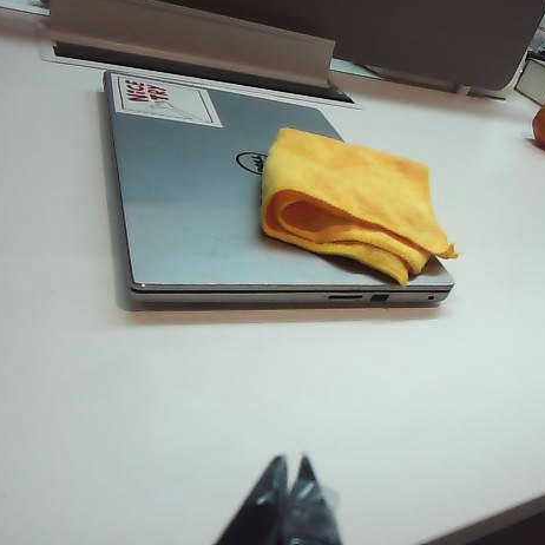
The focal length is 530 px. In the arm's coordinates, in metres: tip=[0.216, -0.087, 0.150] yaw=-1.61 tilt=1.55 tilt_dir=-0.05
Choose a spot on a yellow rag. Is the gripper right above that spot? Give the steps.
Yellow rag: at (337, 197)
Where the gripper would land: below the image
Error right in the image ≈ 0.022 m
Error up in the image ≈ 0.287 m
Image right, in the arm's axes = (cos(yaw), sin(yaw)) = (cos(-1.61), sin(-1.61)) = (-0.039, -0.999)
Image up, in the arm's axes = (-sin(yaw), cos(yaw)) = (0.999, -0.039)
Move = error right × image right + error up × image up = 0.022 × (-0.039, -0.999) + 0.287 × (0.999, -0.039) = (0.286, -0.033) m
Goal = tip + move = (0.216, -0.087) + (0.286, -0.033) = (0.502, -0.120) m
Length of the move = √(0.286² + (-0.033)²) = 0.288 m
Lined up (within 0.02 m)? 0.288 ≥ 0.02, so no
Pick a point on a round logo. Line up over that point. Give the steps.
Round logo: at (251, 162)
Where the gripper would land: below the image
Error right in the image ≈ -0.050 m
Error up in the image ≈ 0.374 m
Image right, in the arm's axes = (cos(yaw), sin(yaw)) = (cos(-1.61), sin(-1.61)) = (-0.039, -0.999)
Image up, in the arm's axes = (-sin(yaw), cos(yaw)) = (0.999, -0.039)
Move = error right × image right + error up × image up = -0.050 × (-0.039, -0.999) + 0.374 × (0.999, -0.039) = (0.376, 0.035) m
Goal = tip + move = (0.216, -0.087) + (0.376, 0.035) = (0.592, -0.052) m
Length of the move = √(0.376² + 0.035²) = 0.378 m
Lined up already (within 0.02 m)? 0.378 ≥ 0.02, so no
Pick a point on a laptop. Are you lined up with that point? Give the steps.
Laptop: at (190, 143)
Where the gripper would land: below the image
Error right in the image ≈ -0.102 m
Error up in the image ≈ 0.373 m
Image right, in the arm's axes = (cos(yaw), sin(yaw)) = (cos(-1.61), sin(-1.61)) = (-0.039, -0.999)
Image up, in the arm's axes = (-sin(yaw), cos(yaw)) = (0.999, -0.039)
Move = error right × image right + error up × image up = -0.102 × (-0.039, -0.999) + 0.373 × (0.999, -0.039) = (0.377, 0.087) m
Goal = tip + move = (0.216, -0.087) + (0.377, 0.087) = (0.593, 0.000) m
Length of the move = √(0.377² + 0.087²) = 0.387 m
Lined up (within 0.02 m)? 0.387 ≥ 0.02, so no
